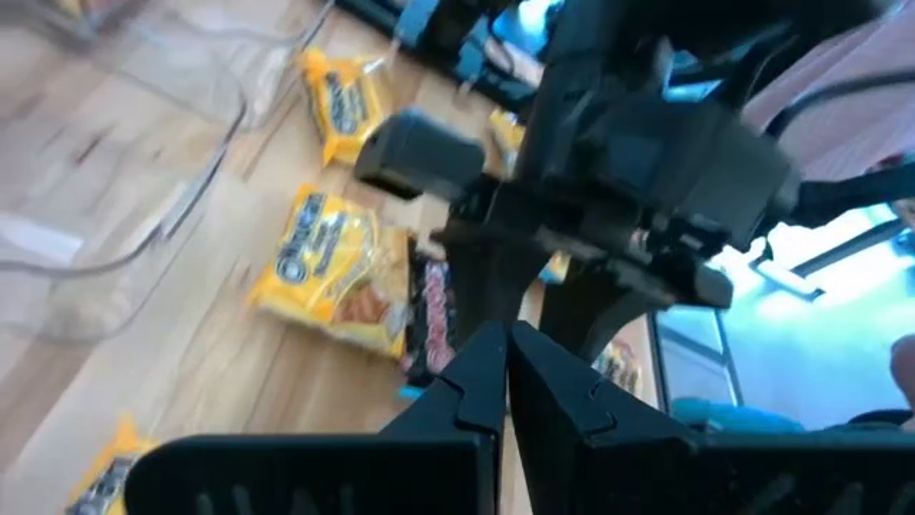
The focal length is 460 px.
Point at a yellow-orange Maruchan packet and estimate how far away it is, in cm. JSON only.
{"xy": [335, 279], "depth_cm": 33.8}
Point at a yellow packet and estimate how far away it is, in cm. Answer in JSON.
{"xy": [119, 452], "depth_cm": 23.2}
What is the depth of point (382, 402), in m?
0.354
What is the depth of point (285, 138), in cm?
43.7
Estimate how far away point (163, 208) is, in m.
0.342
